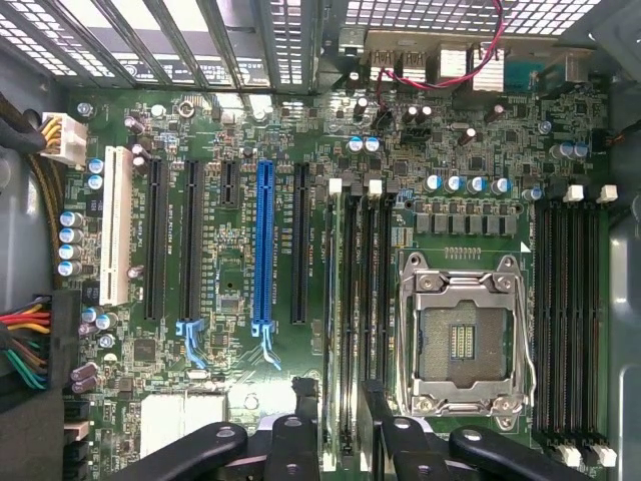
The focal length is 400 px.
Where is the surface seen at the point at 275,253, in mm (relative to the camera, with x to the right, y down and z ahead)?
(-25, 5, 228)

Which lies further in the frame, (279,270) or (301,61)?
(279,270)

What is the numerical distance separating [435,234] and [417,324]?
0.174ft

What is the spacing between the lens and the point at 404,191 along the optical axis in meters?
0.232

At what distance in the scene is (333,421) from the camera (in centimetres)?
22.3

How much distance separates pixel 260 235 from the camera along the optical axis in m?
0.220

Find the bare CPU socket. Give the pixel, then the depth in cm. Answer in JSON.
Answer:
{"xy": [463, 335], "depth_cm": 22.8}

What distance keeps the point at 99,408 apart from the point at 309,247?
15.0 centimetres

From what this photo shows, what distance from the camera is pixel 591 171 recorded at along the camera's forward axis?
23.7 centimetres

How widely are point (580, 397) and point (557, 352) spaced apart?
31 mm

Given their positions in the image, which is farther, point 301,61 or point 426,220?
point 426,220

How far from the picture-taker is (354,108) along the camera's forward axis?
0.232m

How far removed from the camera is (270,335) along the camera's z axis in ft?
0.741

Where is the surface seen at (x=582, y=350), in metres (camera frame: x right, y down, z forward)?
(0.155, 0.062, 0.231)

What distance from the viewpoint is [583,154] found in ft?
0.752

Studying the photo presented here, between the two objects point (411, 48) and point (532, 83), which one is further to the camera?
point (532, 83)

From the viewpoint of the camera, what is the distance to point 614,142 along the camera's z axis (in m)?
0.227

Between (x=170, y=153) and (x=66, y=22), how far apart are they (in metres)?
0.078
